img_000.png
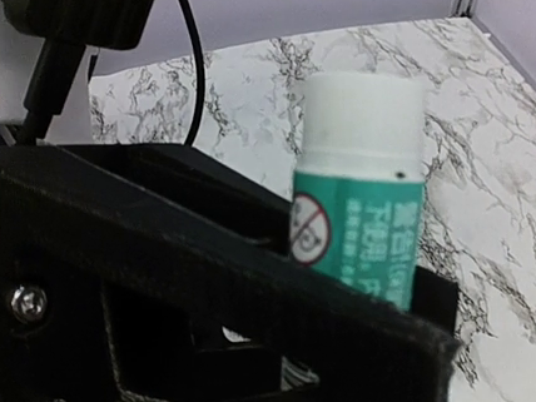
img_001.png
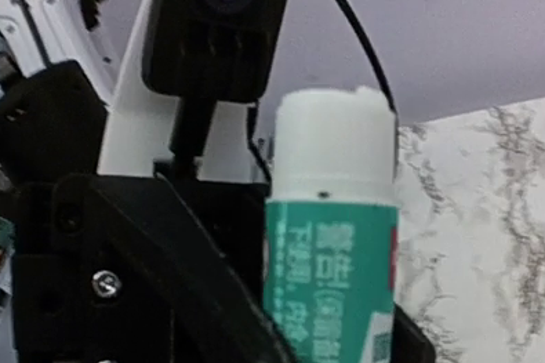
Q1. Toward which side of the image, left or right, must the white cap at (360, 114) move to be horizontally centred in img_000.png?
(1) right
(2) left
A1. 2

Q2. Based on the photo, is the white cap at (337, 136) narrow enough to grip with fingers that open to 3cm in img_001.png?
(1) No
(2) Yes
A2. 2

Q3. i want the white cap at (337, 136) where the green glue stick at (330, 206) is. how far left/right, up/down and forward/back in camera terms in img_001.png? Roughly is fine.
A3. Left by 0cm; down by 1cm; back by 0cm.

